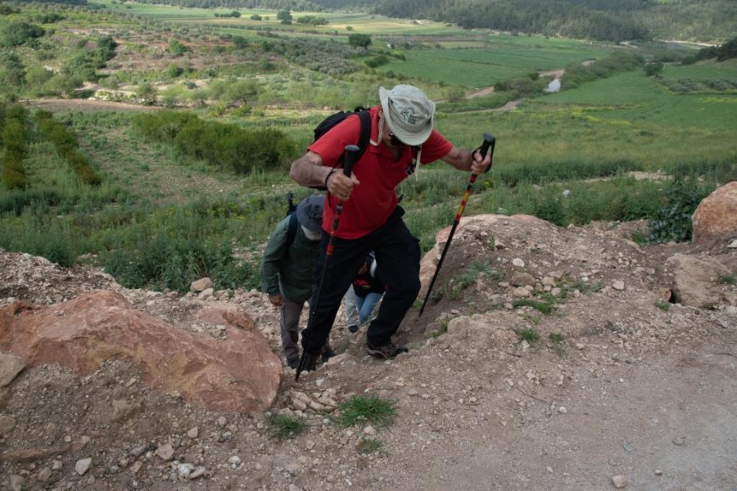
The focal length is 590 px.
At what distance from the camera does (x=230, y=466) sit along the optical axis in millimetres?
3299

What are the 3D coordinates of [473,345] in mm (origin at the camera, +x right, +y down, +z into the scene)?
(805, 768, 4488)

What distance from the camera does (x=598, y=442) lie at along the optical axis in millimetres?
3662

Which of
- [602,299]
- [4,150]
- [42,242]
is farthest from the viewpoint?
[4,150]

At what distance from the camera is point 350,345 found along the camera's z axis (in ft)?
18.7

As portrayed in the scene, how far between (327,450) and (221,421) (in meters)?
0.66

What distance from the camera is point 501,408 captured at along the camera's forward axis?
12.9 feet

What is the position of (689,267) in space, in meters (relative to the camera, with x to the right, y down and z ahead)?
(3.14, 0.21, 5.72)

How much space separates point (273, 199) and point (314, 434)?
569 inches

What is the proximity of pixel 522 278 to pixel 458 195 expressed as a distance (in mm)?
12385

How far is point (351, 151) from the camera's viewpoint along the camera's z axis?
3.69 meters

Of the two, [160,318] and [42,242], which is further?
[42,242]

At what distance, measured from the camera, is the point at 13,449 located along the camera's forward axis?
315cm

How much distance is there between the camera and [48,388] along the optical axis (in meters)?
3.45

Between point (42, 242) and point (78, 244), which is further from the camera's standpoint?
point (78, 244)

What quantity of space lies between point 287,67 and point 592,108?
35.8 metres

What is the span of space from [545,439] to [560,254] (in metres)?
2.89

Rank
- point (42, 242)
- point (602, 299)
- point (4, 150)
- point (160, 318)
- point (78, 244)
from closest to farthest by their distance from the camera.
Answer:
point (160, 318)
point (602, 299)
point (42, 242)
point (78, 244)
point (4, 150)

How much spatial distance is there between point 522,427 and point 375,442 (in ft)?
3.18

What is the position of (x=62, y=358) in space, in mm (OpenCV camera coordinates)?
(-1864, 691, 3574)

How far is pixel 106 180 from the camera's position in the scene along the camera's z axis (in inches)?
896

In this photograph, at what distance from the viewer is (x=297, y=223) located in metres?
4.87

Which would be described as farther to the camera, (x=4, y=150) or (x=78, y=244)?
(x=4, y=150)
